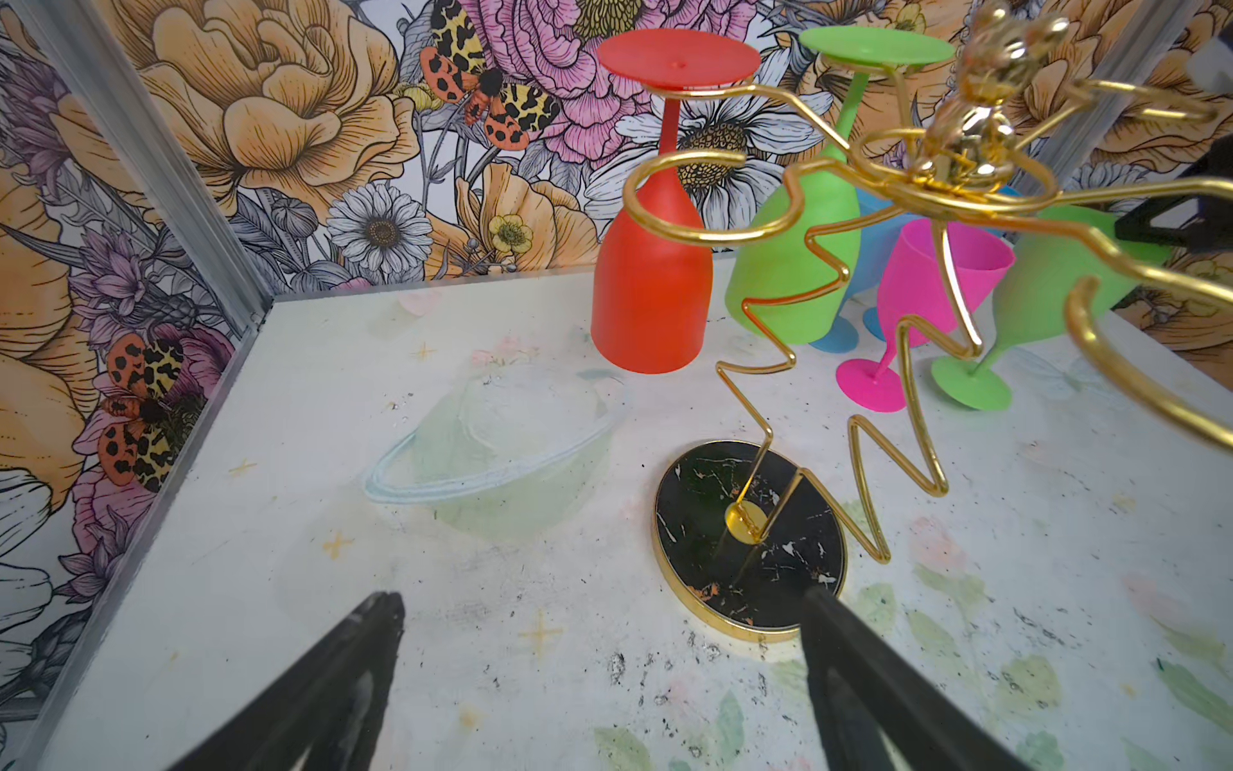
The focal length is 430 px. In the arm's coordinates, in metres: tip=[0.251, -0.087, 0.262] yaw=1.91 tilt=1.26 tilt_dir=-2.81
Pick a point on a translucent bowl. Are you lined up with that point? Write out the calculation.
Translucent bowl: pixel (492, 441)
Where the gripper would land, going straight down: (591, 767)
Offset right in the image ≈ -0.099 m
Offset up in the image ≈ 0.232 m
Image right, in the arm's axes = (cos(yaw), sin(yaw)) = (cos(1.91), sin(1.91)) = (-0.333, 0.943)
Image up, in the arm's axes = (-sin(yaw), cos(yaw)) = (-0.943, -0.333)
Move = offset right × image right + offset up × image up = -0.099 × (-0.333, 0.943) + 0.232 × (-0.943, -0.333) = (-0.186, -0.171) m
Target = tip + move = (0.251, -0.087) + (-0.186, -0.171) = (0.065, -0.258) m
Distance to move = √((-0.186)² + (-0.171)²) = 0.253 m
Lined up (within 0.02 m)? 0.253 ≥ 0.02, so no
